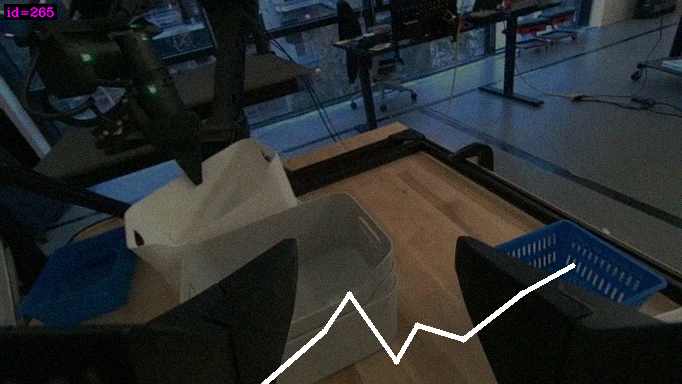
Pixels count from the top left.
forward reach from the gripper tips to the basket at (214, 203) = 15 inches
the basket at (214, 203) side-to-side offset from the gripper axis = left 8 inches
